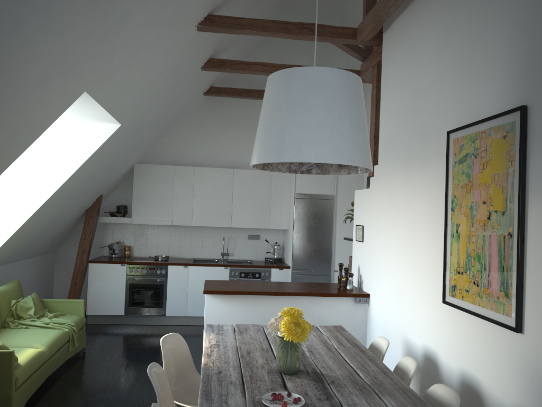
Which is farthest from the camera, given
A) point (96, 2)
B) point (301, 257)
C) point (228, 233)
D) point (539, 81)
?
point (228, 233)

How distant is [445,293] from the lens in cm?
319

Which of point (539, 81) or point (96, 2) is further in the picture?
point (96, 2)

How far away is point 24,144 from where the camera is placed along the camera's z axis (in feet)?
11.5

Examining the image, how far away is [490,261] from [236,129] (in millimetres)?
5582

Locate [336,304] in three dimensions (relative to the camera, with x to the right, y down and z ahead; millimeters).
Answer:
(672, 1033, 4785)

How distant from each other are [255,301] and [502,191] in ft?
8.99

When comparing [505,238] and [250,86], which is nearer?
[505,238]

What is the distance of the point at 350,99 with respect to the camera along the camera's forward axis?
8.08 feet

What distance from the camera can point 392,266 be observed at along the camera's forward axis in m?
4.21

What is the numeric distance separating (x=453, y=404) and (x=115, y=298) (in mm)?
5387

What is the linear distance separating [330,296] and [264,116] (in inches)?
105

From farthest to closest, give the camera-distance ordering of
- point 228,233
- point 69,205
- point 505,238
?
1. point 228,233
2. point 69,205
3. point 505,238

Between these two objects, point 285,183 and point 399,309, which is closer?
point 399,309

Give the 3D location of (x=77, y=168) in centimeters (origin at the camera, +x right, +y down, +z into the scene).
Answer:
(-208, -38, 504)

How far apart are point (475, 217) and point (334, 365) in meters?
1.25

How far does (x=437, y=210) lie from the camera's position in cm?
340

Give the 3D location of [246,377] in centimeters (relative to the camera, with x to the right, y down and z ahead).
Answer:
(-14, 96, 259)

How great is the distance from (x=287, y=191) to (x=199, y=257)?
5.85 ft

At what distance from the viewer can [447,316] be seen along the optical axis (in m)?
3.19

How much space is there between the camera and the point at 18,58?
2.63m

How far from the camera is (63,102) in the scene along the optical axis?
11.5ft

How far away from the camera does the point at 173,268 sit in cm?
683
